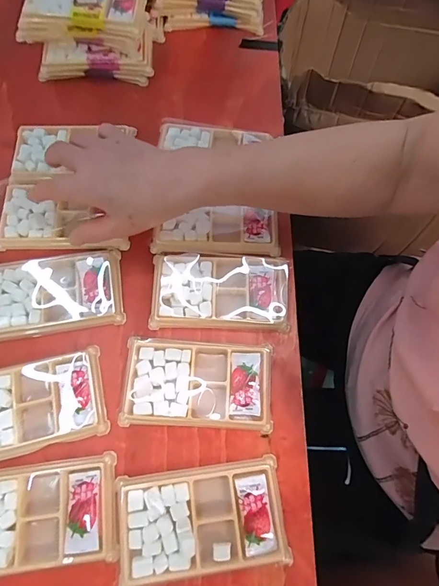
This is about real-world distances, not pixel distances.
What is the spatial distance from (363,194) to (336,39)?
0.62m

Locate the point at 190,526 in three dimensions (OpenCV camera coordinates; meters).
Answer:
(-0.023, 0.190, 0.301)

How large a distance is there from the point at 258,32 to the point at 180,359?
47.1 cm

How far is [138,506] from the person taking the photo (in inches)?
12.13

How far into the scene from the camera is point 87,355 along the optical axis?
0.35 metres

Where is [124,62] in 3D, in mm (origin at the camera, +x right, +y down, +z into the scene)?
(-118, -288, 461)

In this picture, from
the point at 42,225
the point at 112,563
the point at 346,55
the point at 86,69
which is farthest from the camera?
the point at 346,55

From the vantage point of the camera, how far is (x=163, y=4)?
488 millimetres

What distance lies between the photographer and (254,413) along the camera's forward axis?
333 millimetres

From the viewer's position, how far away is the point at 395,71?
820mm

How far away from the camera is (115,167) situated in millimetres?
320

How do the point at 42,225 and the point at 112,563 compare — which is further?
the point at 42,225

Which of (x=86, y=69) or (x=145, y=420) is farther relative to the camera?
(x=86, y=69)

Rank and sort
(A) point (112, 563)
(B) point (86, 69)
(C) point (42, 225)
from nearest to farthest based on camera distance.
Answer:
1. (A) point (112, 563)
2. (C) point (42, 225)
3. (B) point (86, 69)

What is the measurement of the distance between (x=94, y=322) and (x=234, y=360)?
0.14 meters

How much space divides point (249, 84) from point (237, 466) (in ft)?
1.53

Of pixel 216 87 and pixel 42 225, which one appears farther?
pixel 216 87

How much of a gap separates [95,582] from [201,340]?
214 mm

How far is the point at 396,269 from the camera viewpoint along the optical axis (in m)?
0.48

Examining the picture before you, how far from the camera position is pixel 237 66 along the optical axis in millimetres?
502

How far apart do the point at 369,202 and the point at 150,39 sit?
380mm

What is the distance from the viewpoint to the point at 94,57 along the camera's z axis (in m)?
0.45

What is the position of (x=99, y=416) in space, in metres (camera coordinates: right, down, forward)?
(-0.108, 0.111, 0.331)
